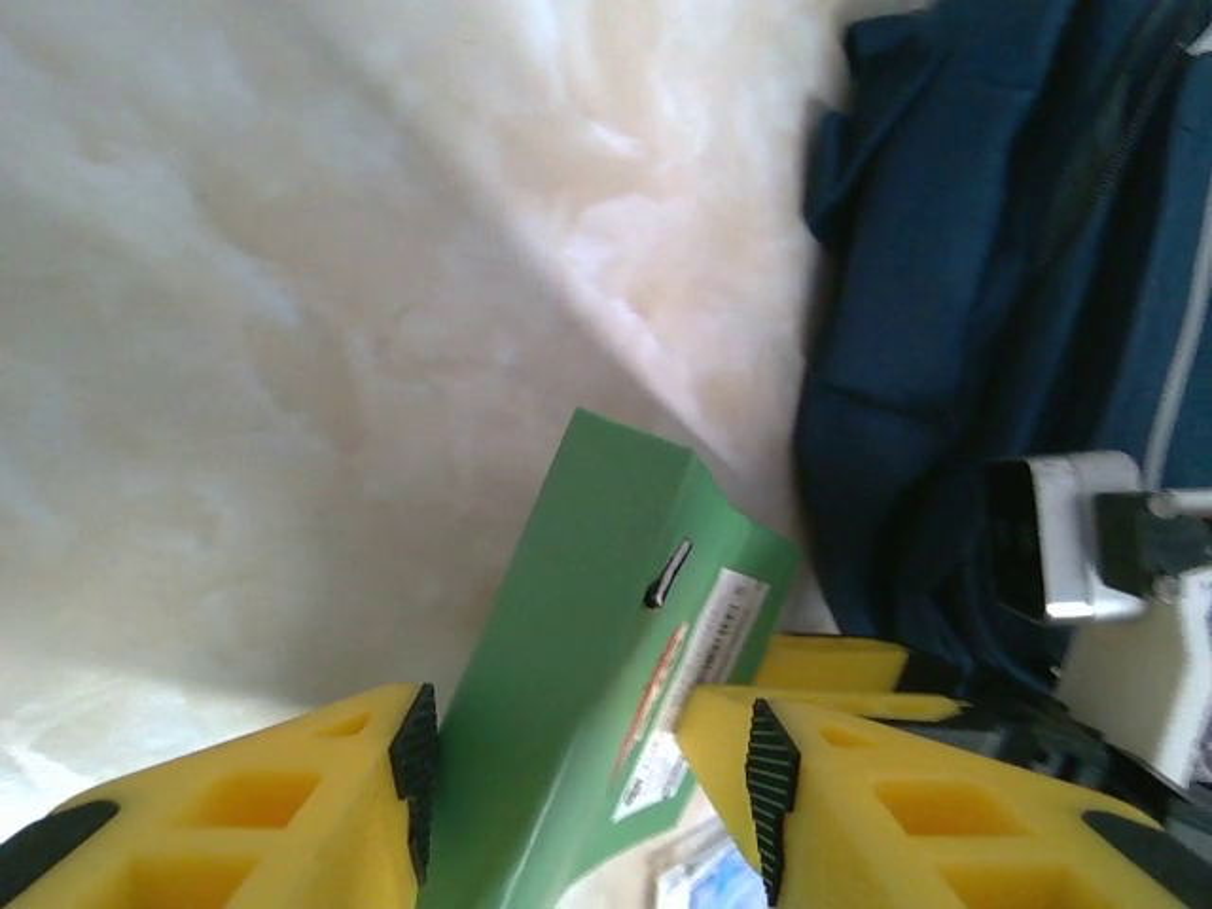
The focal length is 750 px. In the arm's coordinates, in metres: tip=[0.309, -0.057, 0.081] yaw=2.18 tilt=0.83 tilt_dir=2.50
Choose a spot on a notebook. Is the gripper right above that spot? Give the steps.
Notebook: at (569, 625)
Where the gripper would land: (338, 586)
Gap right in the image ≈ -0.003 m
Gap up in the image ≈ 0.014 m (as if seen from straight overhead; perspective puts the point's pixel below the landing spot)
Image right, in the arm's axes = (cos(yaw), sin(yaw)) = (cos(2.18), sin(2.18)) = (-0.572, 0.820)
Image up, in the arm's axes = (-sin(yaw), cos(yaw)) = (-0.820, -0.572)
Move = gap right × image right + gap up × image up = -0.003 × (-0.572, 0.820) + 0.014 × (-0.820, -0.572) = (-0.010, -0.010) m
New position = tip + move = (0.309, -0.057) + (-0.010, -0.010) = (0.299, -0.067) m
Length of the move = √((-0.010)² + (-0.010)²) = 0.014 m
Lined up (within 0.02 m)? 0.014 < 0.02, so yes
